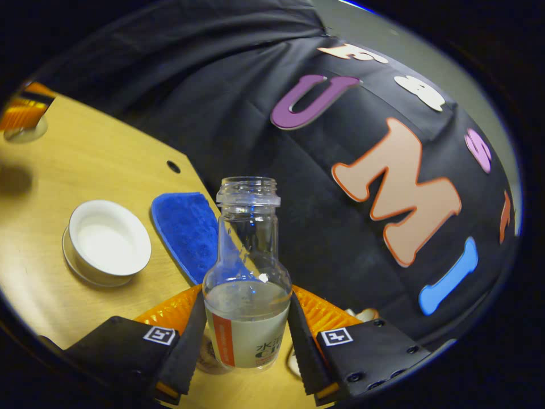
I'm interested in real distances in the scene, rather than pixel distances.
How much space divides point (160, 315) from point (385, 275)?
1.675 ft

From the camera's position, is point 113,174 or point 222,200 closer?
point 222,200

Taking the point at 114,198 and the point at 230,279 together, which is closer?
the point at 230,279

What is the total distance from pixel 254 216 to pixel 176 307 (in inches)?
3.54

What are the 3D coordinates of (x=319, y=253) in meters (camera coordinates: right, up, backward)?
(0.126, -0.143, -0.424)

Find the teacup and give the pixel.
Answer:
[105,241]

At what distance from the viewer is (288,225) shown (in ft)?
1.507

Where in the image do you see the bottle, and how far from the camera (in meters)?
[247, 284], 0.095 meters

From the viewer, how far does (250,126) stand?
54.1 cm

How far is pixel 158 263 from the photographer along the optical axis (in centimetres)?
19.5

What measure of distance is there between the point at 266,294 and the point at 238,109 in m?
0.635

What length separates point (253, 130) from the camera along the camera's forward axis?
531 mm

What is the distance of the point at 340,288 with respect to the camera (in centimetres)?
38.8

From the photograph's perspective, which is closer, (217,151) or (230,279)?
(230,279)

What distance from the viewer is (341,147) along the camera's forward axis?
1.448 feet

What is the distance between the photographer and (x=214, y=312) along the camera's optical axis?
0.288 ft

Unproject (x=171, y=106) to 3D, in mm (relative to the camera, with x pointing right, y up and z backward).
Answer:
(-400, 494, -503)

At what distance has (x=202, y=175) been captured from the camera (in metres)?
0.567

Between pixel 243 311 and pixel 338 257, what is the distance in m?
0.383
